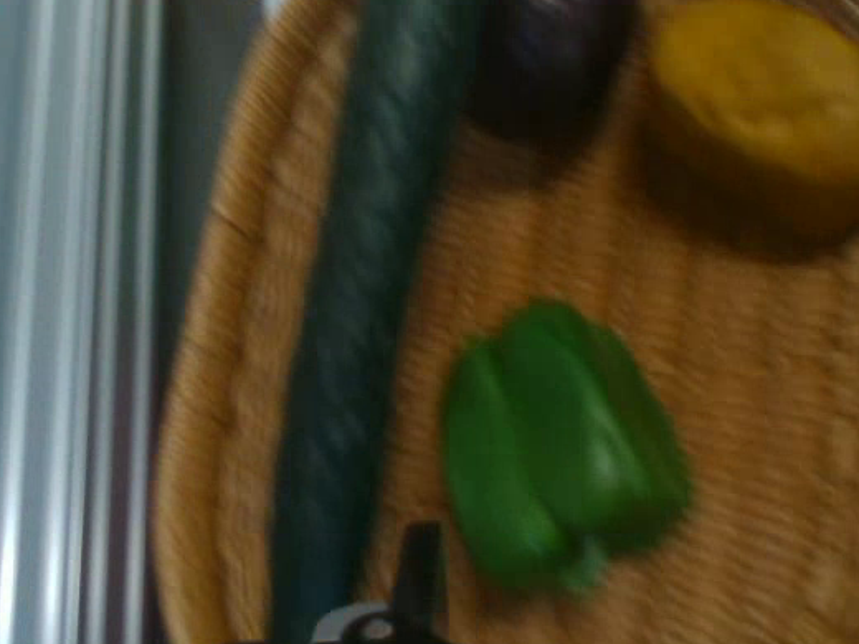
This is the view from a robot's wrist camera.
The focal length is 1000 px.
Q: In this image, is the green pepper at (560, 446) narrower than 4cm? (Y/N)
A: N
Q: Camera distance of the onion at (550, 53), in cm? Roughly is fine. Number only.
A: 34
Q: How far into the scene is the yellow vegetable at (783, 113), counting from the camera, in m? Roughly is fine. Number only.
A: 0.30
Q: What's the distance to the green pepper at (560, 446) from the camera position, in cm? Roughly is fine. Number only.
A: 30
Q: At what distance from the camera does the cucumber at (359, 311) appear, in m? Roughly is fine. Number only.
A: 0.29
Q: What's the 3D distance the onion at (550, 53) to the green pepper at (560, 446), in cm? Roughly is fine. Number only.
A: 14
